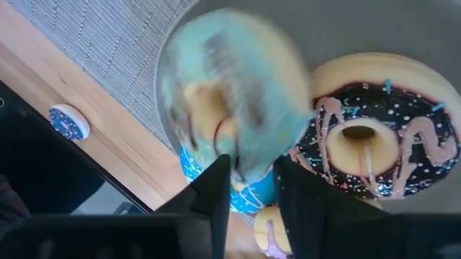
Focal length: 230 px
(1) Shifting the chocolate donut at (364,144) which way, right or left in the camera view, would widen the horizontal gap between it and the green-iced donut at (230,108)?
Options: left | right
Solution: right
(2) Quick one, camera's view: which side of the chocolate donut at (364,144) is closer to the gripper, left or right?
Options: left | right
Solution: left
